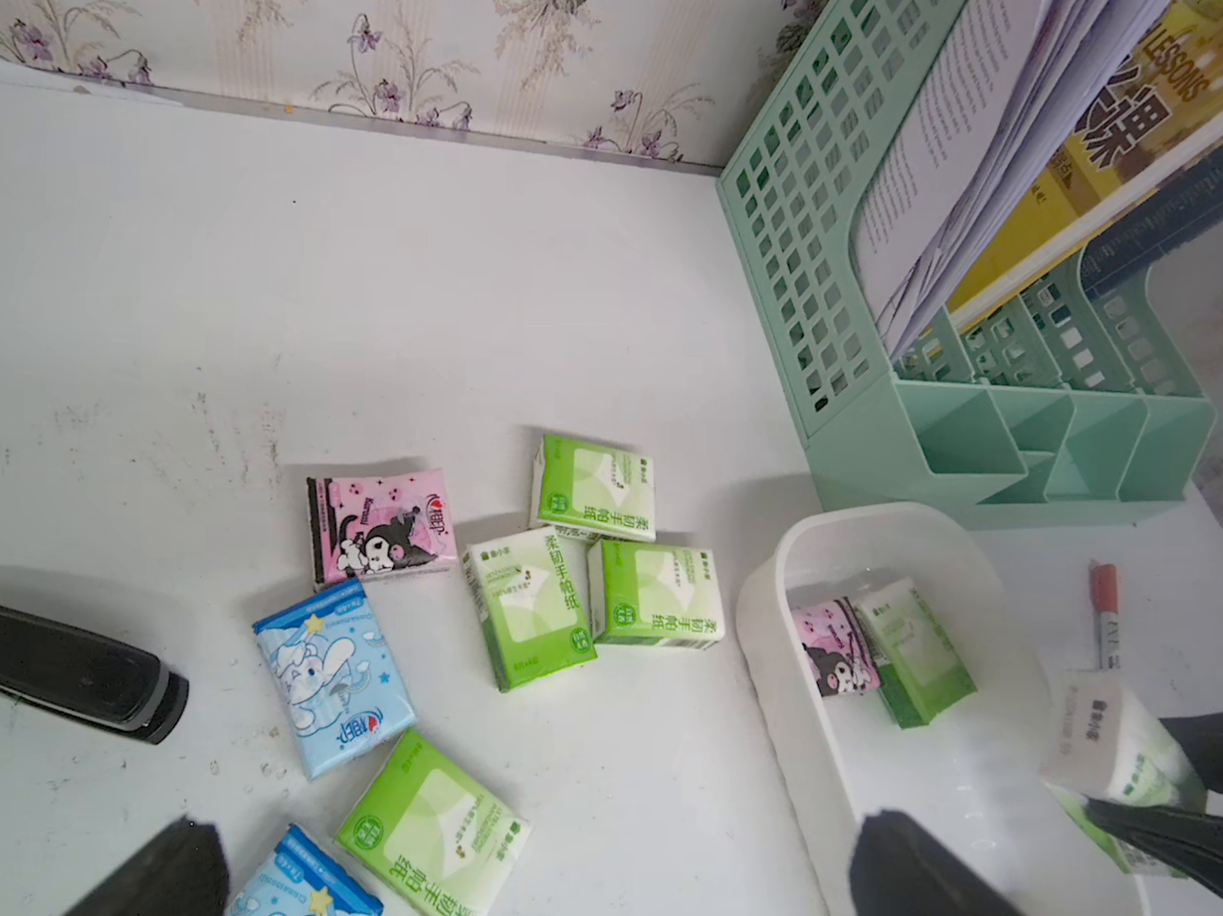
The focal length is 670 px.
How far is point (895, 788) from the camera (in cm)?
40.2
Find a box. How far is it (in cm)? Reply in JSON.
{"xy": [651, 586], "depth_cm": 38.1}
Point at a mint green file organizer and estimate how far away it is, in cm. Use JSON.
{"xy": [1043, 420], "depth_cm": 48.6}
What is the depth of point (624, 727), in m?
0.37
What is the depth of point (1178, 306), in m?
0.71
